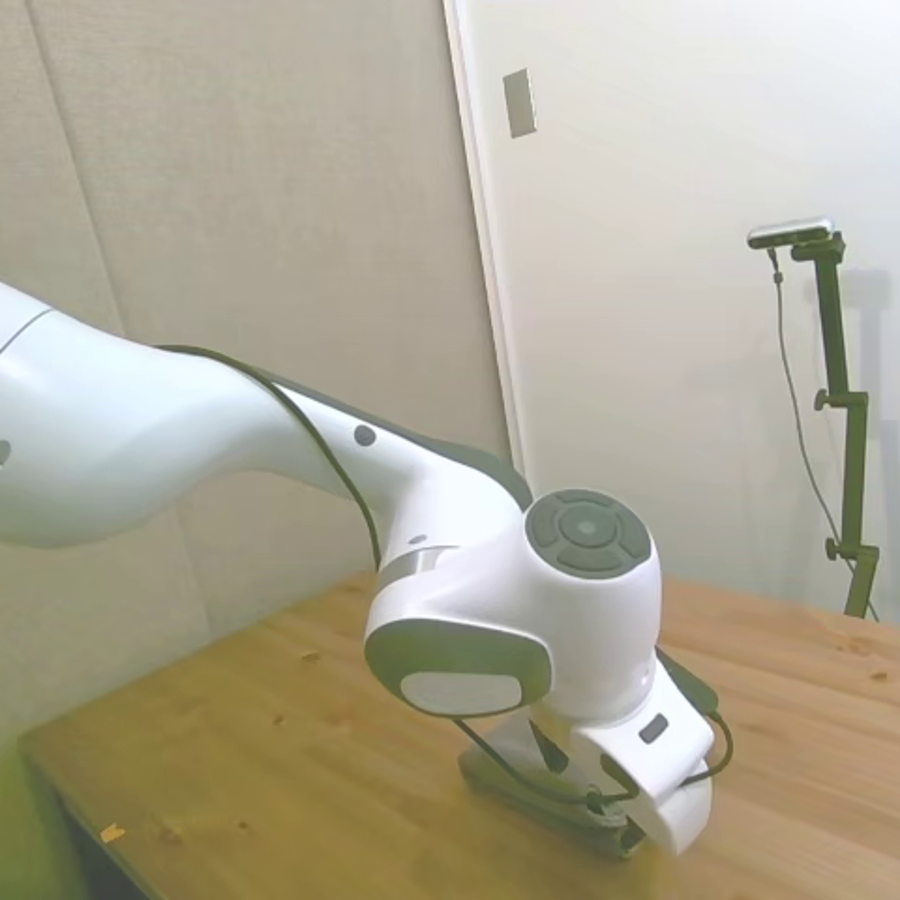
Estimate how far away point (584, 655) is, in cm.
42.1
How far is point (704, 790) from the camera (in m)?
0.487
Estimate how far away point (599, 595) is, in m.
0.396
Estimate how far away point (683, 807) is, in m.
0.476
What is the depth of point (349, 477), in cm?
48.1
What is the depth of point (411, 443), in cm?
49.3
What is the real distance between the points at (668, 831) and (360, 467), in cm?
31.2
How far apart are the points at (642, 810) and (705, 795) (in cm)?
5.0
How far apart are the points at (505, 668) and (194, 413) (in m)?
0.211
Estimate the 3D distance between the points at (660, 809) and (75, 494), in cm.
37.7
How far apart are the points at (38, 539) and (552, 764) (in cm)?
44.3
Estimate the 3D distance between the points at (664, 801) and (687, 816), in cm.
2.5
